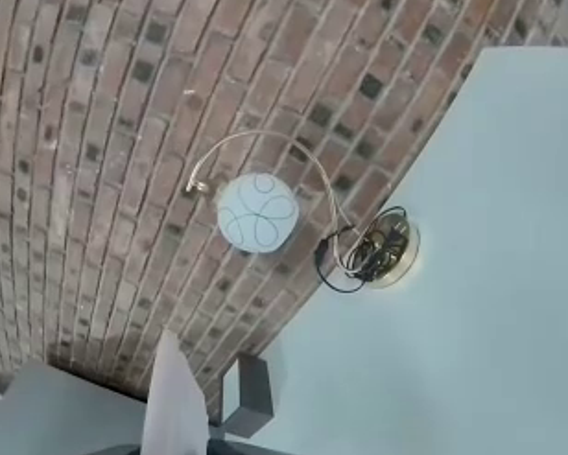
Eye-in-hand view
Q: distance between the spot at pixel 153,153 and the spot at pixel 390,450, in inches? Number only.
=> 26.8
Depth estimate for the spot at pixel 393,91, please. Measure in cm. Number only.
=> 58.9
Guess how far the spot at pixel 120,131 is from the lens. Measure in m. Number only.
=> 0.534
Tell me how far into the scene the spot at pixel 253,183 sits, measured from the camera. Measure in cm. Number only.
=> 45.3
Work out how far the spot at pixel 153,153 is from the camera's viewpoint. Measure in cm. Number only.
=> 56.4
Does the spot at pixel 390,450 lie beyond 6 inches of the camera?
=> Yep.
